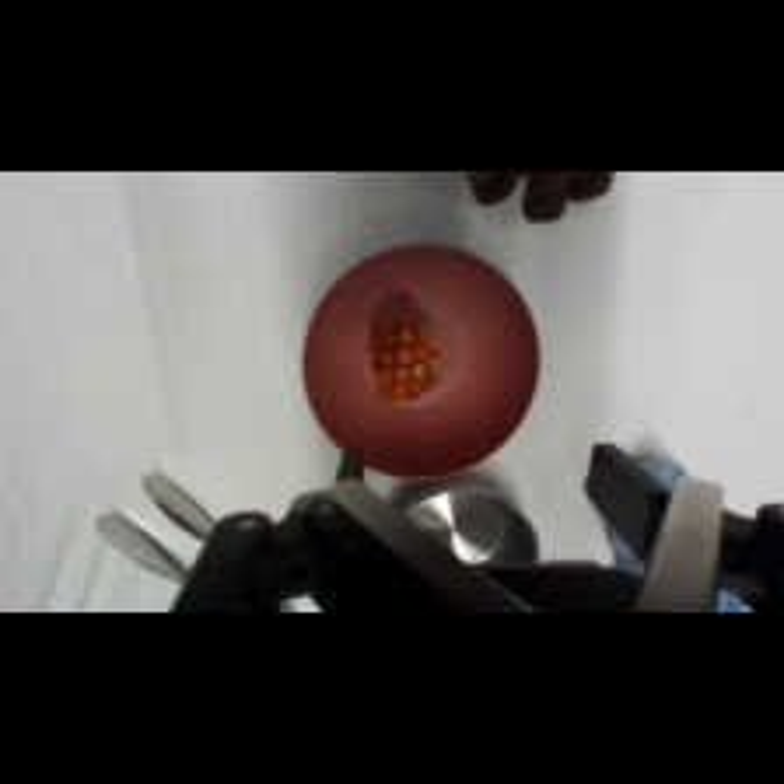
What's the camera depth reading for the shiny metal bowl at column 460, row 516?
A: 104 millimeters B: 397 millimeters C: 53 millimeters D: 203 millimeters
B
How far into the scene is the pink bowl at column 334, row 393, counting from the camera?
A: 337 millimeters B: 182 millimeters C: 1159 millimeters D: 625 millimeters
A
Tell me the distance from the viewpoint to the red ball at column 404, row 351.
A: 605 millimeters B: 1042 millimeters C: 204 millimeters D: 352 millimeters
D
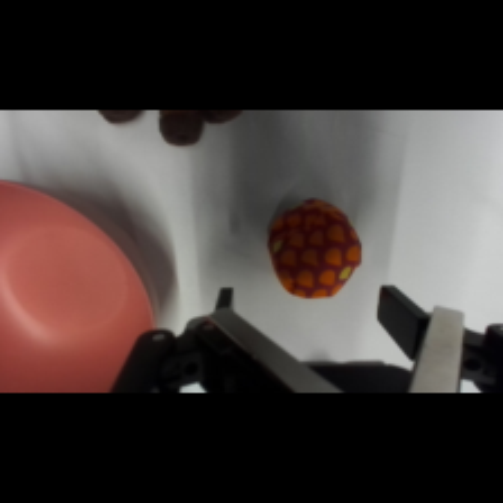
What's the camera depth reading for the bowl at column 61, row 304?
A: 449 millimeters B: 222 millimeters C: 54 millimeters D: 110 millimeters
B
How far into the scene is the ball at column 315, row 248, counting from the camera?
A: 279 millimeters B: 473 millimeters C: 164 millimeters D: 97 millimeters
C
